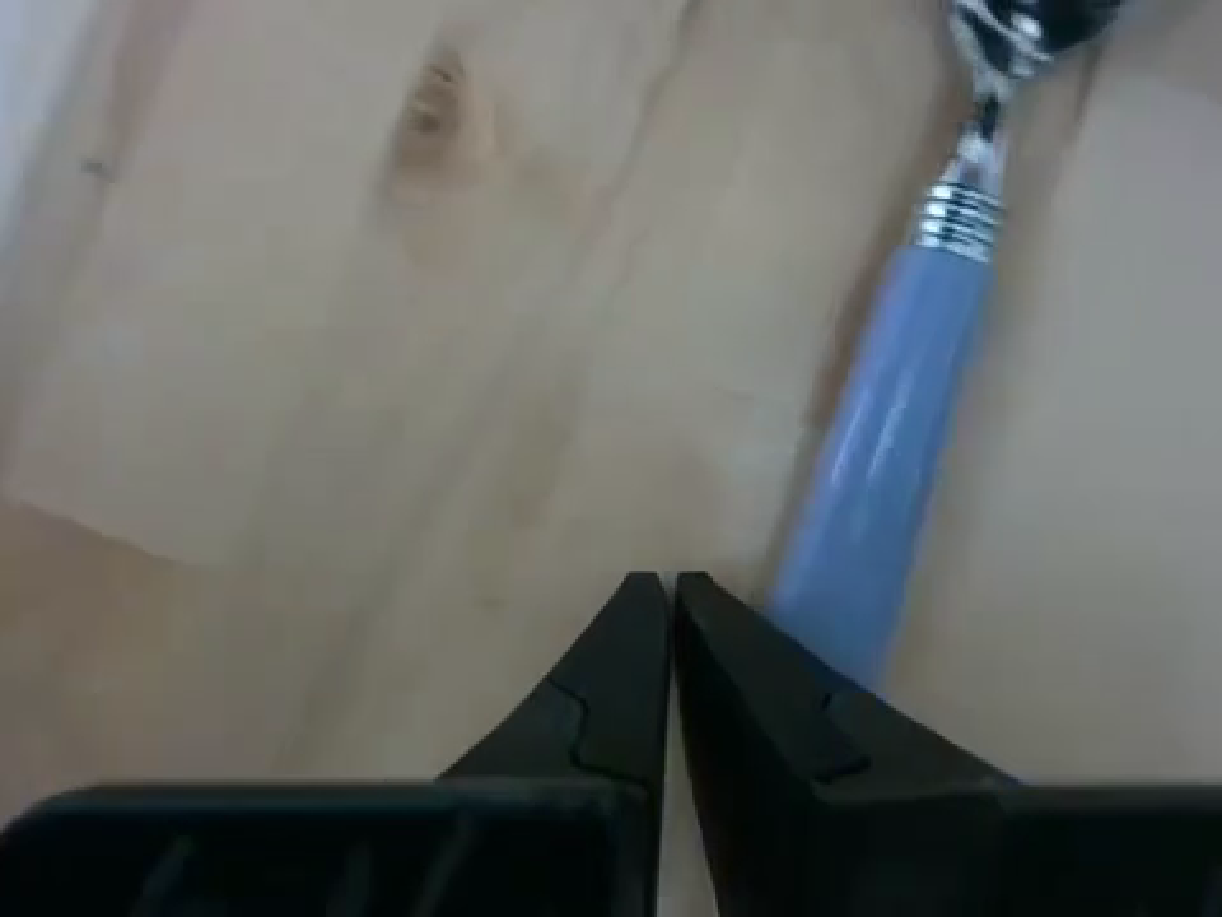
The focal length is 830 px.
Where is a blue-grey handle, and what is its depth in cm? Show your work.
Pixel: (849, 556)
Edges: (825, 440), (932, 476)
Apparent size = sqrt((932 - 825)^2 + (476 - 440)^2) = 113 px
Physical size: about 1.3 cm
Distance from the camera = focal length * physical size / apparent size = 830 * 1.3 / 113 = 9.5 cm
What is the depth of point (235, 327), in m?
0.102
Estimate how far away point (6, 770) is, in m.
0.100
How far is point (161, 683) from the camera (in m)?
0.101
